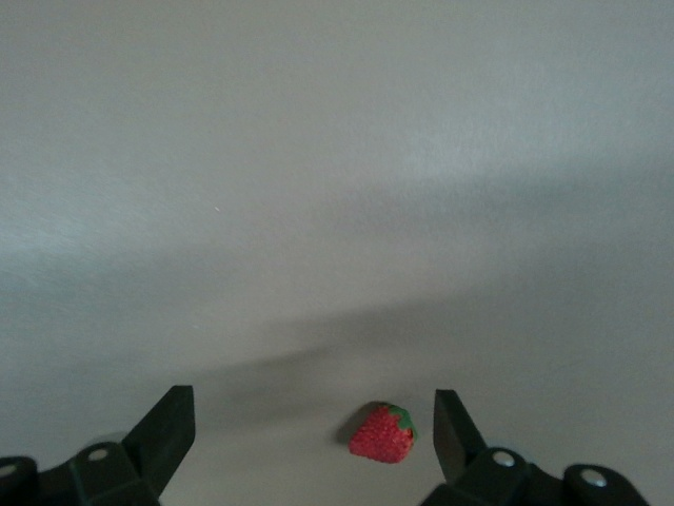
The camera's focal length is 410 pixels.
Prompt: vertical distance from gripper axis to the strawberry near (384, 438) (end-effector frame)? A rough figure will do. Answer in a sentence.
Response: In the eye-in-hand camera, the up/down gap between the gripper's aim and the strawberry near (384, 438) is 0.04 m down.

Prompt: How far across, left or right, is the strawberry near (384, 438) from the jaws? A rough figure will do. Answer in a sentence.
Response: The side-to-side move that centers the gripper on the strawberry near (384, 438) is 0.04 m to the right.

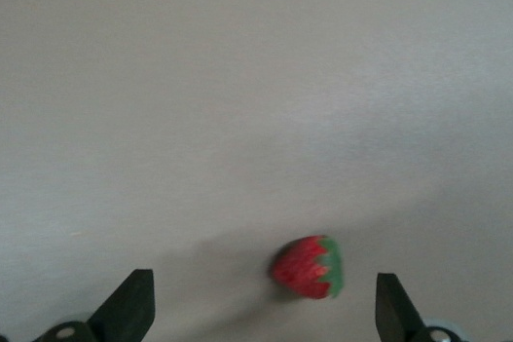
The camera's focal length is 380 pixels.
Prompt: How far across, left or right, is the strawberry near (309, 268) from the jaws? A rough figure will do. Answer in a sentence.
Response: The side-to-side move that centers the gripper on the strawberry near (309, 268) is 0.02 m to the right.

